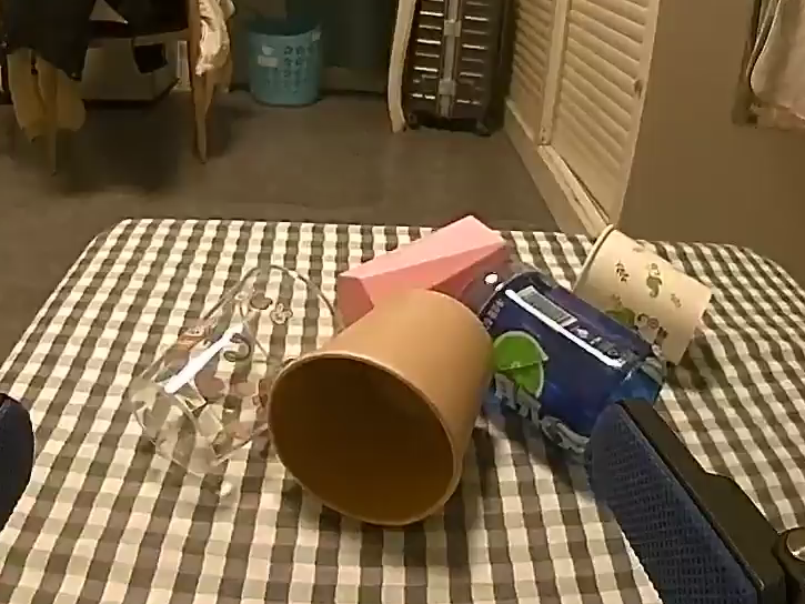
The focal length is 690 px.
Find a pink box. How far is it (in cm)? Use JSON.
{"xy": [445, 260], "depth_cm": 38.9}
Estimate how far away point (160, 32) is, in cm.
179.5
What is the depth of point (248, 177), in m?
1.937
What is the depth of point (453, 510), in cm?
28.4
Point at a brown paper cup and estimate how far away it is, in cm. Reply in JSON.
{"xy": [371, 415], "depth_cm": 32.5}
